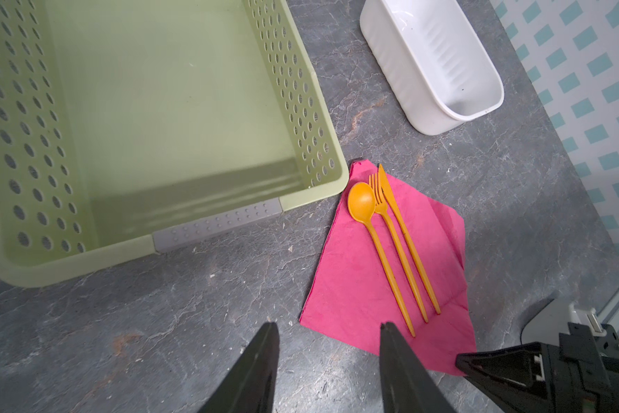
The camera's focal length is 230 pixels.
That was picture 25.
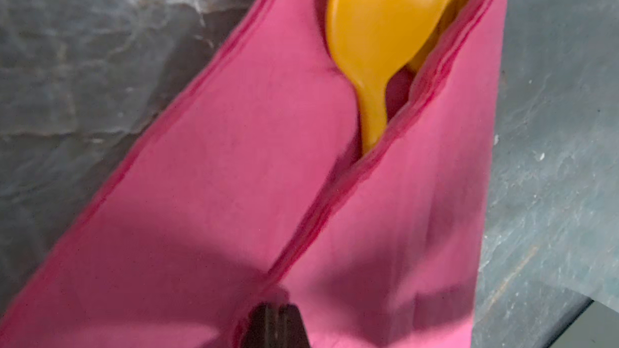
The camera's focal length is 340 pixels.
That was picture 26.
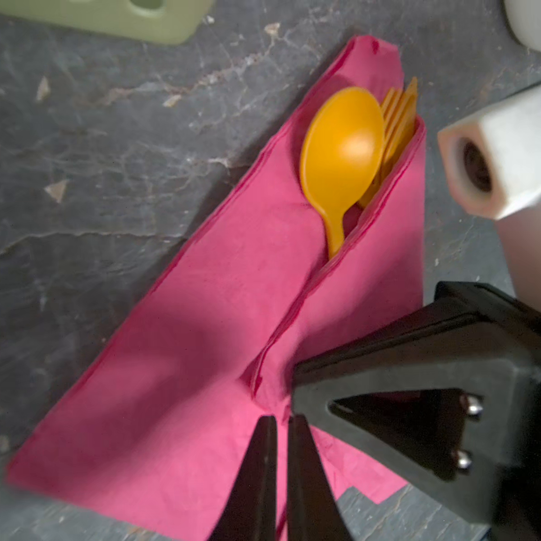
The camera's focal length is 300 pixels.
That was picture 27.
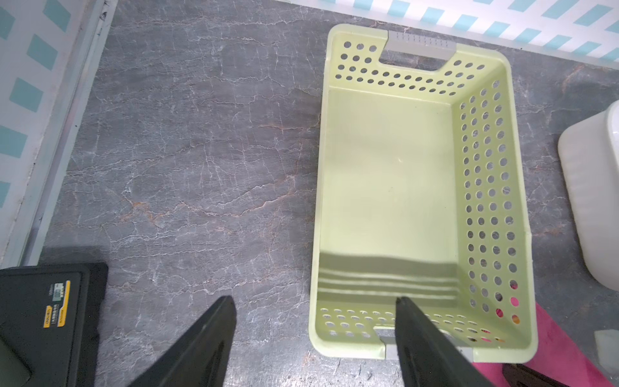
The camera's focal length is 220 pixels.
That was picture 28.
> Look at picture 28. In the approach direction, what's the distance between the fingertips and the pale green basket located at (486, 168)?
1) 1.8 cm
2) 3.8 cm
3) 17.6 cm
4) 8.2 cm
3
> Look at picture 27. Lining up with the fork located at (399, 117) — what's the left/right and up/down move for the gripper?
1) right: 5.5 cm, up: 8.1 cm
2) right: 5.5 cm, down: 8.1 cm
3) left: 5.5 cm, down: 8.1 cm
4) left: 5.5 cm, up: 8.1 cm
1
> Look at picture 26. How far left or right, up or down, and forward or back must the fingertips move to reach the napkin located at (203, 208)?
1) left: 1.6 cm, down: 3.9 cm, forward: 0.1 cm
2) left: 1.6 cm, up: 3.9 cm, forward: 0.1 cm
2
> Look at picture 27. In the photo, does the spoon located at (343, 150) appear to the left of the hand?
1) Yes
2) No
2
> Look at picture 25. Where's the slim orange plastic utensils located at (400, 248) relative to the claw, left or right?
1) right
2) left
1
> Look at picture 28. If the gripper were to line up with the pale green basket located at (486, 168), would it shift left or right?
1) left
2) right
2
